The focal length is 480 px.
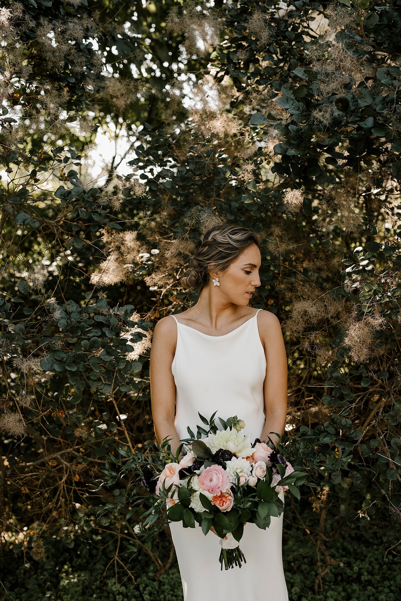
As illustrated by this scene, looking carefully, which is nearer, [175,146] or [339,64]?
[339,64]

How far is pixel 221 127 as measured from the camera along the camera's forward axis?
8.57ft

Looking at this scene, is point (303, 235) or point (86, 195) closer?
point (86, 195)

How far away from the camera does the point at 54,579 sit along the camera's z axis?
2.91m

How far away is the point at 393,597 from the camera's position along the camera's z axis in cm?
270

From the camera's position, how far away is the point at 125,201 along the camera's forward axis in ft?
9.00

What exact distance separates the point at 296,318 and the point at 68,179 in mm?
1314

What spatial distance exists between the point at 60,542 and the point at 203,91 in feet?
9.65

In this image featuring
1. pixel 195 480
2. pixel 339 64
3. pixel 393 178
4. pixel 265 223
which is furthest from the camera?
pixel 265 223

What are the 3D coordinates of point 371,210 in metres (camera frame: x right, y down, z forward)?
(0.95, -0.50, 2.64)

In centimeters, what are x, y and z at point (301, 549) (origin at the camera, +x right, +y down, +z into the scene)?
(63, 156, 297)

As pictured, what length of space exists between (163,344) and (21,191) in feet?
3.00

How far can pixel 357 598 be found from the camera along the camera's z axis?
273cm

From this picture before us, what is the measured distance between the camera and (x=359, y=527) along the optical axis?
3.12 meters

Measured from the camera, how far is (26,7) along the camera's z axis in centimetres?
226

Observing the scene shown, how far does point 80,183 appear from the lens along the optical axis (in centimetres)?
223

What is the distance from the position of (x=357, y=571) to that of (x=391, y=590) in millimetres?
204

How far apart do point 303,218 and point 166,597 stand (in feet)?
7.79

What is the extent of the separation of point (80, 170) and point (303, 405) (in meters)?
1.81

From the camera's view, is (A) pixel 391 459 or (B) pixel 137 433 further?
(B) pixel 137 433

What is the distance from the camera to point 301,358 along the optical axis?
9.32ft

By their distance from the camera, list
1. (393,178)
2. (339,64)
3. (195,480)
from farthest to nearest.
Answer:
(393,178)
(339,64)
(195,480)

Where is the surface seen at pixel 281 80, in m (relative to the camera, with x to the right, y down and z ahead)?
(0.40, -1.09, 2.34)
